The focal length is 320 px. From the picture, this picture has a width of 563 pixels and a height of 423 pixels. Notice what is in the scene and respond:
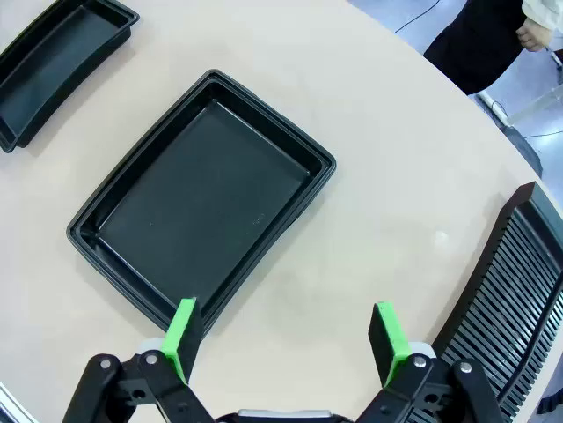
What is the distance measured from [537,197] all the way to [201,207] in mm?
362

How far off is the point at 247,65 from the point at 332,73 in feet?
0.290

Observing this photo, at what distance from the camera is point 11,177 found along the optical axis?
0.234m

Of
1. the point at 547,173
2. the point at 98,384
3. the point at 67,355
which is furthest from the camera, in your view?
the point at 547,173

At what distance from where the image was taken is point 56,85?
0.831 feet

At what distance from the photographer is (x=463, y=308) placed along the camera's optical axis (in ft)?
0.889

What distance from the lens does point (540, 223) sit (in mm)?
280

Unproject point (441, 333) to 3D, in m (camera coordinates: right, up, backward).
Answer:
(0.162, -0.115, -0.276)

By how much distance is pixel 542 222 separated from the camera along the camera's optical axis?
0.277 metres

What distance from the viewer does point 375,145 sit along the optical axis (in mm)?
298

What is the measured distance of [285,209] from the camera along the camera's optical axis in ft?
0.876

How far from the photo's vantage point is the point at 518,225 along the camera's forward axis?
0.287 metres

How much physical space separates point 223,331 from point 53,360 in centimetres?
17.2

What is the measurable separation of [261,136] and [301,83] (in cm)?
7.5

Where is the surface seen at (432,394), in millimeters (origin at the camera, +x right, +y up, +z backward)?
(50, -58, -85)

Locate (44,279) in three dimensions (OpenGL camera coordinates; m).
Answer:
(-0.218, -0.055, -0.228)

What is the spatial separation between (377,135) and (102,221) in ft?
0.893

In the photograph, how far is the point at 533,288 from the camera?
0.280 metres

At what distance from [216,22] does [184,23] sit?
36 mm

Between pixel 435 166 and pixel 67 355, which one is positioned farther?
pixel 435 166

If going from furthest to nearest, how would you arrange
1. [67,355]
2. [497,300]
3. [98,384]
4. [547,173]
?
[547,173], [497,300], [67,355], [98,384]

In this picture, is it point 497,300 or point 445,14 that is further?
point 445,14

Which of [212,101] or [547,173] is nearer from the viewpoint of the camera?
[212,101]
